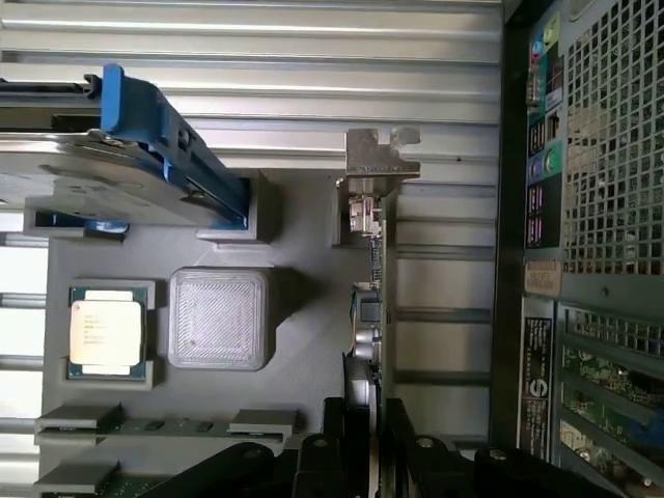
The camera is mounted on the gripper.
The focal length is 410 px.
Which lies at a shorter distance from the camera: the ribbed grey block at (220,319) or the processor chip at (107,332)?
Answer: The ribbed grey block.
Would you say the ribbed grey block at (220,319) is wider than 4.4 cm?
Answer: No.
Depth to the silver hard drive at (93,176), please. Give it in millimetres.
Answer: 134 mm.
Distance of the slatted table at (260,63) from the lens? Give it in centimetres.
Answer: 26.6 cm.
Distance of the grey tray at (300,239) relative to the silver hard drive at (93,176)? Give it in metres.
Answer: 0.135 m.
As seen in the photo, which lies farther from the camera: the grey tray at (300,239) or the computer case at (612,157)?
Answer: The grey tray.
